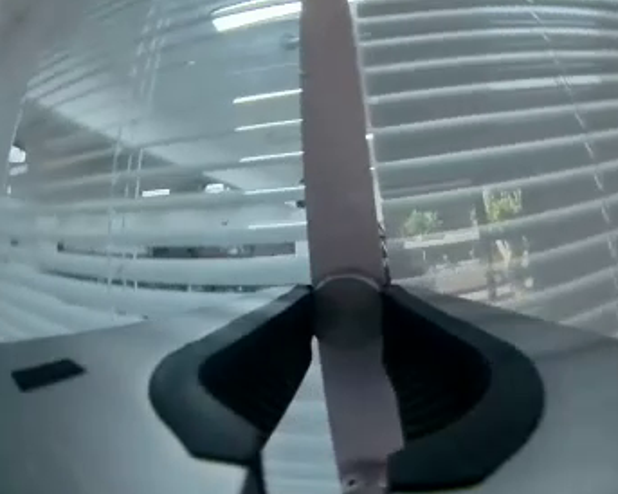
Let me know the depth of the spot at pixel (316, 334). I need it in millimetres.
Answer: Maybe 121 millimeters.
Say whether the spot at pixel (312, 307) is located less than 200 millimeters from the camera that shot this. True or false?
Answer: true
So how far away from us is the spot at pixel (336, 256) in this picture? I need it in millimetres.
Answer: Depth: 120 millimeters.
